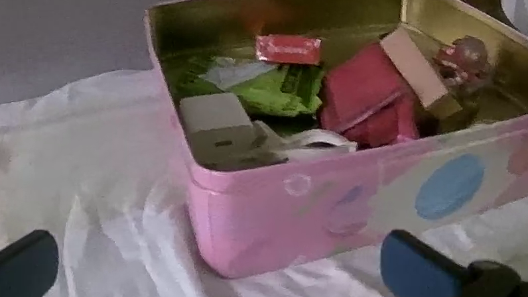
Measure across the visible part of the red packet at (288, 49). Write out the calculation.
True size ≈ 5.5 cm
Opposite edges: (255, 47), (320, 51)
Size in pixels = sqrt((320 - 255)^2 + (51 - 47)^2) = 65 px
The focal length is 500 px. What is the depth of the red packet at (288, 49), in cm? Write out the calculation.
Distance from the camera = focal length * true size / size in pixels = 500 * 5.5 / 65 = 42.3 cm
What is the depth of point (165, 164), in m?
0.351
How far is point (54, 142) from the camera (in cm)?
38.7
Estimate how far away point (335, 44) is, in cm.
52.0
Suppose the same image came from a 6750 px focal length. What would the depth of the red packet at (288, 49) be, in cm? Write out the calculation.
Distance from the camera = focal length * true size / size in pixels = 6750 * 5.5 / 65 = 571.2 cm
